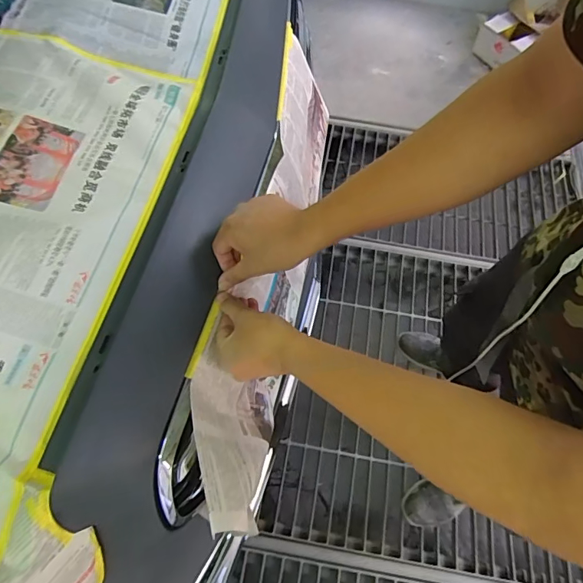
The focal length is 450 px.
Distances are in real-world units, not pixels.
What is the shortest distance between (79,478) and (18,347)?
142 mm

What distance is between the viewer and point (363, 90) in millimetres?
1868

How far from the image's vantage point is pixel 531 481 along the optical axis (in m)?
0.268

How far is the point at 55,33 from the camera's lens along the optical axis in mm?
622

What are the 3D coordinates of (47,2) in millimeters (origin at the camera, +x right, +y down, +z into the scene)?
(-355, -420, 648)

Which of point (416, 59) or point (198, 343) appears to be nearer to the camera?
point (198, 343)

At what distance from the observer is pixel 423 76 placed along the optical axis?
185.3 centimetres

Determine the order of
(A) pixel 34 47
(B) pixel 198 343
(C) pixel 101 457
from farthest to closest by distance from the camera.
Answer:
(A) pixel 34 47 > (B) pixel 198 343 > (C) pixel 101 457

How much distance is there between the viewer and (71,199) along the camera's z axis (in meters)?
0.516

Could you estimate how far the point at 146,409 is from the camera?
1.520ft

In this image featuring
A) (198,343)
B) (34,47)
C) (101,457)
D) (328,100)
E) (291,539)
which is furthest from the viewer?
(328,100)

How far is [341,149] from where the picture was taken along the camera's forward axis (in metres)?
1.691

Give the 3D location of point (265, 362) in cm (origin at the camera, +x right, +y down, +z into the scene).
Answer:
(-2.6, 7.1, 44.6)

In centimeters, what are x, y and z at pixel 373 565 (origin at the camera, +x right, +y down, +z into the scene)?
(19.4, 65.1, 105.8)

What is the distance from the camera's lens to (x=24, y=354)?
44.2 cm

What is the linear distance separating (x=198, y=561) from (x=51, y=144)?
0.581m

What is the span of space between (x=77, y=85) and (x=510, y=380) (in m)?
0.656

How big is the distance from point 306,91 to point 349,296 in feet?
2.781

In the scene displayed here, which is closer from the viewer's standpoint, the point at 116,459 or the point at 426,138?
the point at 426,138

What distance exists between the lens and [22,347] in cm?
44.3

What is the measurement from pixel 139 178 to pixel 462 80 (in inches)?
71.83

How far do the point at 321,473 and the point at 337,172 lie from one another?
3.561 ft

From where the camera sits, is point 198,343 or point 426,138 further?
point 198,343
